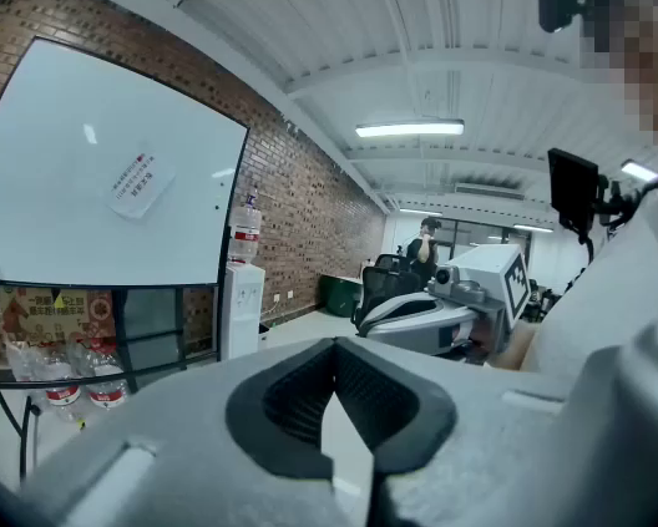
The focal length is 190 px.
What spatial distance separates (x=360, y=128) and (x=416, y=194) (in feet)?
9.877

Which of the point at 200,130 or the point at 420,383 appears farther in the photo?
the point at 200,130

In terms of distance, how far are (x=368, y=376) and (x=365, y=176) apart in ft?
14.474

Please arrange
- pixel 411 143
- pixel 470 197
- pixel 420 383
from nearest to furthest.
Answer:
pixel 420 383 → pixel 411 143 → pixel 470 197

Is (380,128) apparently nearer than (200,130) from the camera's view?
No

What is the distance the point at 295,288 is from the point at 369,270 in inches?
48.75

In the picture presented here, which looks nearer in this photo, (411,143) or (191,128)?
(191,128)

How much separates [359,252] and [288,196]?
8.580 feet

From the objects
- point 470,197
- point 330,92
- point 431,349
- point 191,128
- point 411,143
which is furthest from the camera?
point 470,197

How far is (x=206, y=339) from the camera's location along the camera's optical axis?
145.1cm

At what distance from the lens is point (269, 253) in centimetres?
199.5

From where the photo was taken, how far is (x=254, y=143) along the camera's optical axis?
1490 mm

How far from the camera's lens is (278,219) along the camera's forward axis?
78.63 inches

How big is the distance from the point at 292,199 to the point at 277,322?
4.953ft

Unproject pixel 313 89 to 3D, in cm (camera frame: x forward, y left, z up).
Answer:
(149.9, 17.7, 180.8)

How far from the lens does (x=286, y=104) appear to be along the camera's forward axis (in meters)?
1.631

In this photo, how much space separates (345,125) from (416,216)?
3524mm

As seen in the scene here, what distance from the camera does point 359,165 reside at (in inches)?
134.34

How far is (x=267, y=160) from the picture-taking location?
1.664 meters

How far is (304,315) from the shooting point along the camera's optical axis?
2.758 m

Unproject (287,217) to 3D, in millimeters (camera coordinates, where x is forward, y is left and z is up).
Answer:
(2111, 486, 532)

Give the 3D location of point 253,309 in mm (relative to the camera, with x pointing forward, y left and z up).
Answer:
(1464, 612, -379)

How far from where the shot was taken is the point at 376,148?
280.0 cm
